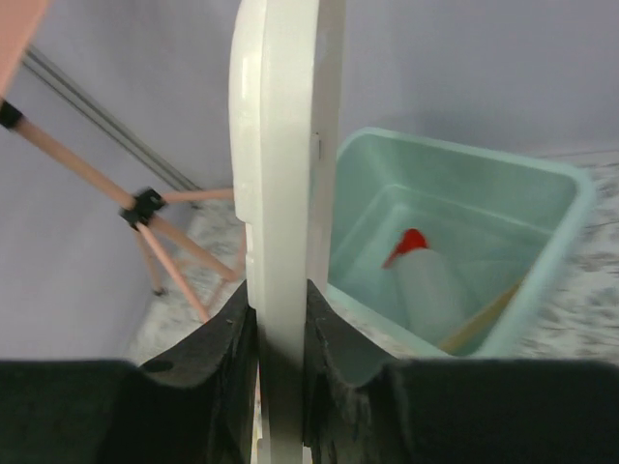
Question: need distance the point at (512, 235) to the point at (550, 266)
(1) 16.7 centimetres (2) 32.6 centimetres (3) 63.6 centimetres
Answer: 1

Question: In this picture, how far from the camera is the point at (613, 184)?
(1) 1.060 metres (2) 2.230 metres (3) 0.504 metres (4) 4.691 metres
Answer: 3

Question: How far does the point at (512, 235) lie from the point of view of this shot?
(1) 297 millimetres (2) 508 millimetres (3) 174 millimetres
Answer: 2

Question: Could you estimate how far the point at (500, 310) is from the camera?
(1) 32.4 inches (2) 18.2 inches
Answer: 2

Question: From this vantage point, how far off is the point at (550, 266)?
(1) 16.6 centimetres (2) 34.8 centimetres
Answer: 2

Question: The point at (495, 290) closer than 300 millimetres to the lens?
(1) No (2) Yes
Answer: 1

